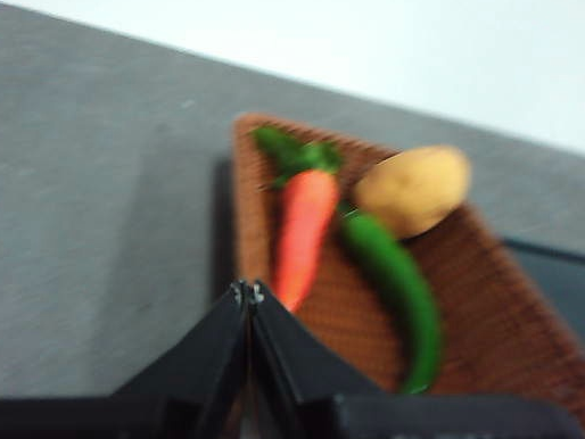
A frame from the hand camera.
Relative to the gripper in the camera image, which side does the tan potato occupy, right or left?

right

Scanning the photo from top to bottom, which of the tan potato or the dark-green pepper located at (400, 291) would you reach last?

the dark-green pepper

The dark-green pepper located at (400, 291) never gets reached by a sideways scan starting at the image centre if the scan goes which way, left or right?

left

If objects in the photo were listed from top to bottom, which of the dark-green pepper located at (400, 291) or the tan potato would come earlier?

the tan potato

